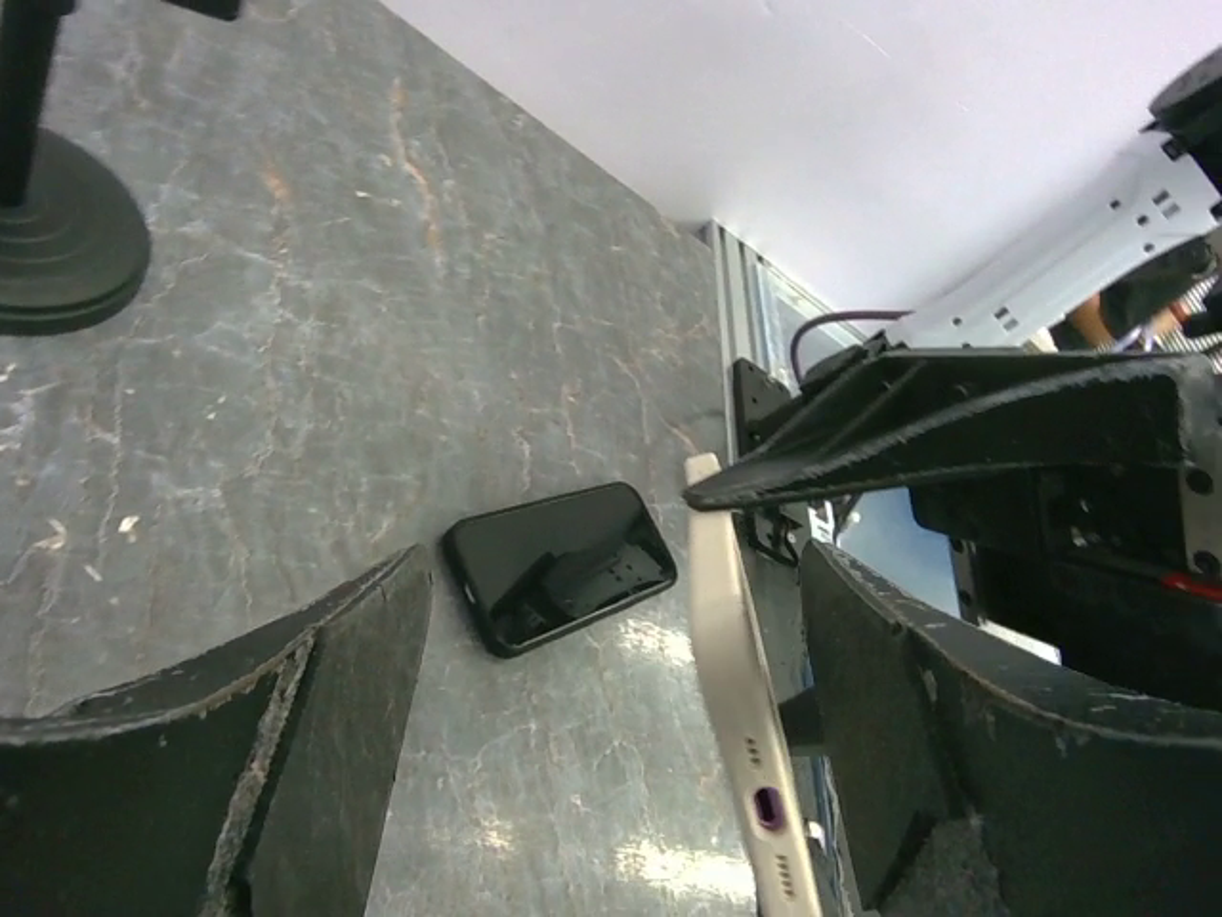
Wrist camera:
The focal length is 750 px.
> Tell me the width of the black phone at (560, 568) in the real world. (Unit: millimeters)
Around 76 millimeters
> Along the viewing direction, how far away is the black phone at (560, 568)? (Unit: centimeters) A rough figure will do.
Around 42 centimeters
